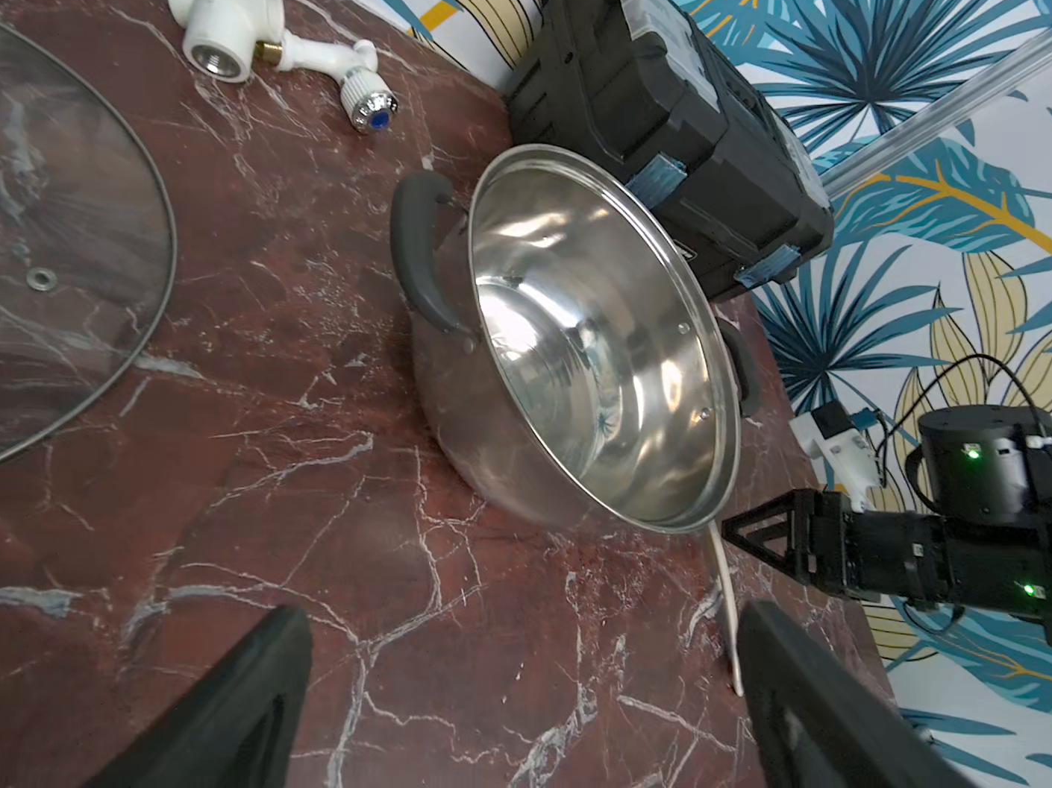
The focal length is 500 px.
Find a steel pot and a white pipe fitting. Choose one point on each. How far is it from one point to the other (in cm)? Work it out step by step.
Steel pot: at (586, 404), depth ≈ 45.7 cm
White pipe fitting: at (228, 10), depth ≈ 31.6 cm
Gap across the image ≈ 34.9 cm
Depth gap = 45.7 − 31.6 = 14.1 cm
Straight-line distance = √(gap across the image² + depth gap²) = √(34.9² + 14.1²) = 37.6 cm
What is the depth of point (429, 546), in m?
0.311
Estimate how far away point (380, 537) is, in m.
0.293
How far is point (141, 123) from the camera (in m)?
0.296
